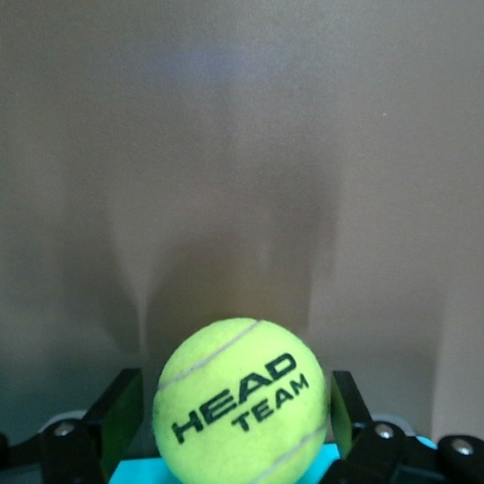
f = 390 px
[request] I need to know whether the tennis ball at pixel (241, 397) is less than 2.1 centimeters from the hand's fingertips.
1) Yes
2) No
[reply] 2
